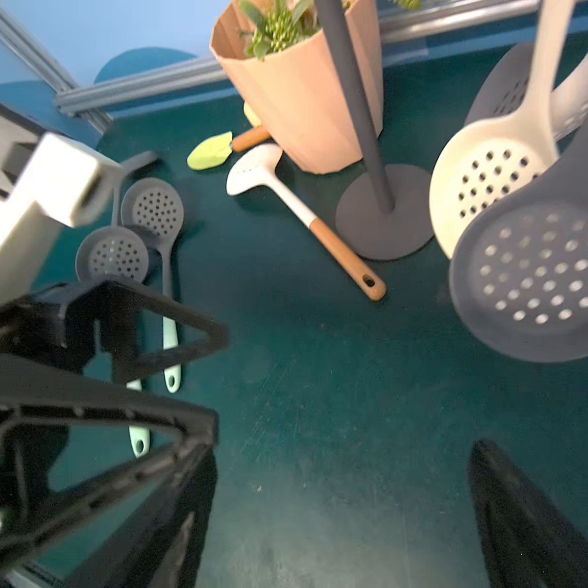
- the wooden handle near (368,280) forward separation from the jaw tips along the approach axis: 0.272 meters
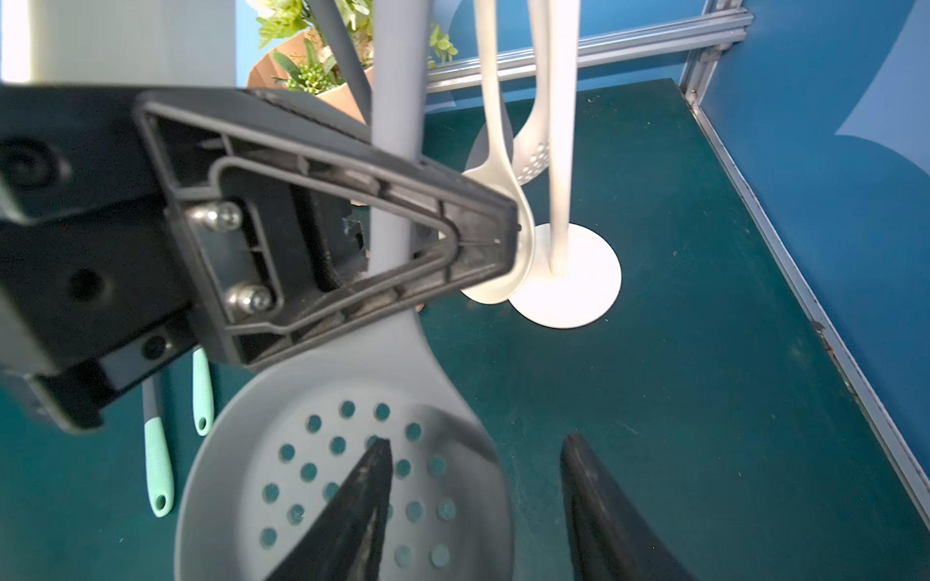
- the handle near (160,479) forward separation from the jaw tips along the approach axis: 0.150 meters
